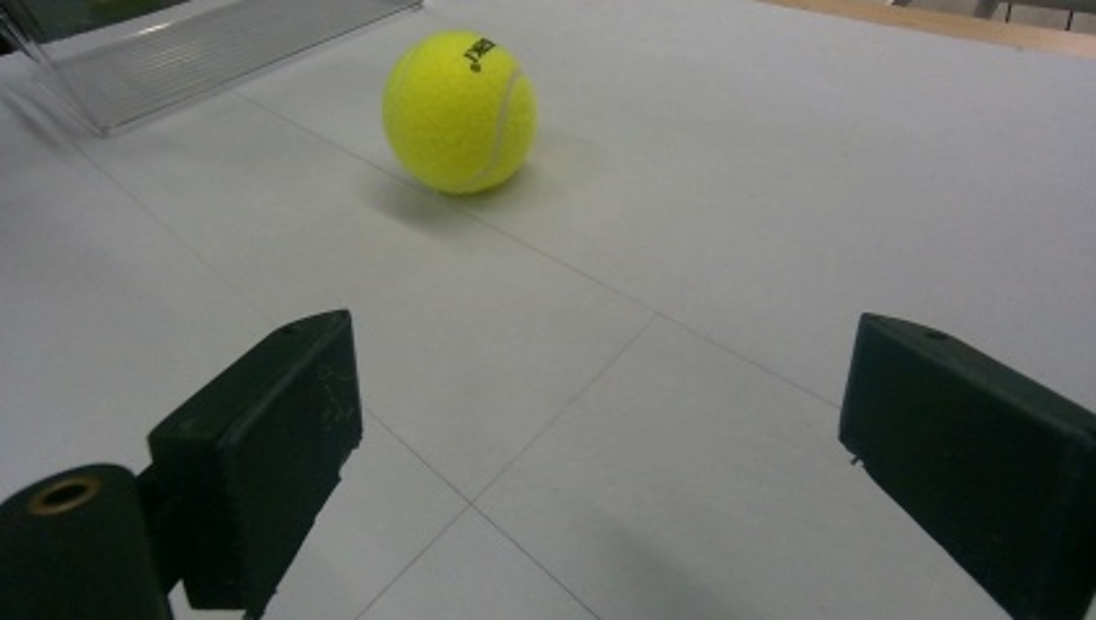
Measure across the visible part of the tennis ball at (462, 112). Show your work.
True size ≈ 6.3 cm
Endpoints: (383, 112), (536, 112)
Size in the image = 536 − 383 = 153 px
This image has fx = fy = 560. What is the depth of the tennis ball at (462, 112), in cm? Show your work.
Depth = focal length × true size ÷ size in the image = 560 × 6.3 ÷ 153 = 23.1 cm
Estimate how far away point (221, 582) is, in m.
0.063
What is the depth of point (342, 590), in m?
0.145
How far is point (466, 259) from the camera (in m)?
0.232
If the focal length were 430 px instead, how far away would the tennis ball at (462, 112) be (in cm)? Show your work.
Depth = focal length × true size ÷ size in the image = 430 × 6.3 ÷ 153 = 17.7 cm
